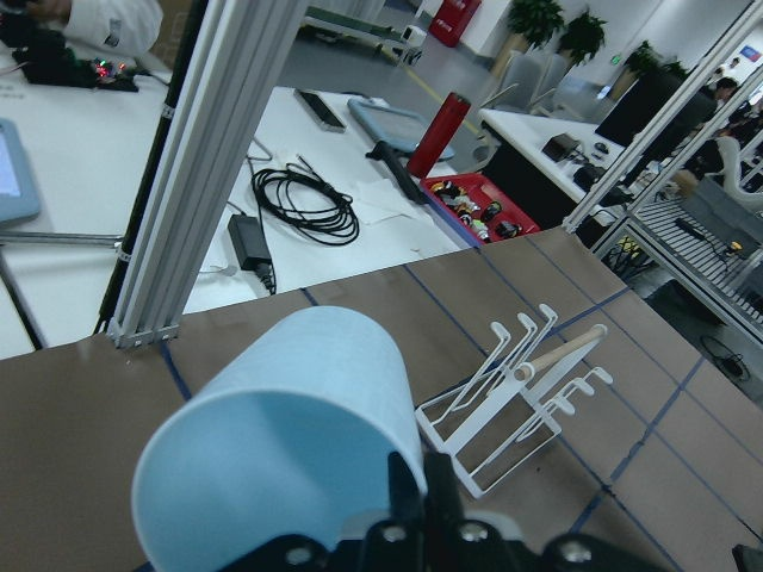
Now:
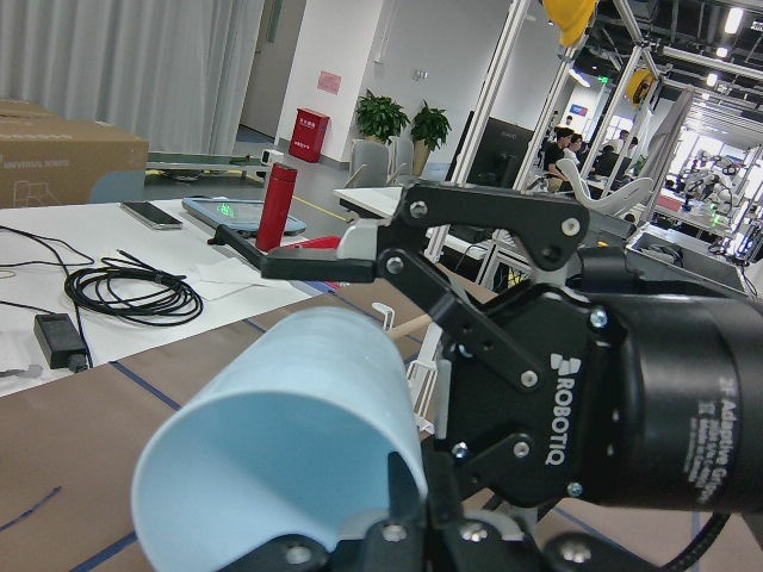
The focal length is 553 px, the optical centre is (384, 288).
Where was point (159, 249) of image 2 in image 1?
[325, 155]
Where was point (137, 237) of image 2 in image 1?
[307, 136]
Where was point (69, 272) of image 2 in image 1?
[254, 167]
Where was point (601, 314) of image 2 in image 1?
out of view
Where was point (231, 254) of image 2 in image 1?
[385, 174]
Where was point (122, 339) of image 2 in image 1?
[294, 250]
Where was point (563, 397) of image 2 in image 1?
out of view
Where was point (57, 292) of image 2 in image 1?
[244, 187]
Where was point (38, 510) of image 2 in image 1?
hidden
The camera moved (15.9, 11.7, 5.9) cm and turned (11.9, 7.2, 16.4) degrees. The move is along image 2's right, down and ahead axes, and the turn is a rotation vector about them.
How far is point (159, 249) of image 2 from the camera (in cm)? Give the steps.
Same point in image 1: (325, 155)
Lens distortion: small
With the camera's turn undone = (325, 155) rotated by (-11.9, -7.2, -16.4) degrees = (237, 301)
Shift in x = 237 - 159 = 78 px
Pixels from centre = 237 - 384 = -147 px
Depth = (focal length * move right - pixels from centre * move ahead) / shift = (553 * 15.9 - (-147) * 5.9) / 78 = (8792.7 - (-867.3)) / 78 = 9660 / 78 = 123.8 cm
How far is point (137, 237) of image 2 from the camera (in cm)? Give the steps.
Same point in image 1: (307, 136)
Lens distortion: small
With the camera's turn undone = (307, 136) rotated by (-11.9, -7.2, -16.4) degrees = (215, 288)
Shift in x = 215 - 137 = 78 px
Pixels from centre = 215 - 384 = -169 px
Depth = (focal length * move right - pixels from centre * move ahead) / shift = (553 * 15.9 - (-169) * 5.9) / 78 = (8792.7 - (-997.1)) / 78 = 9789.8 / 78 = 125.5 cm
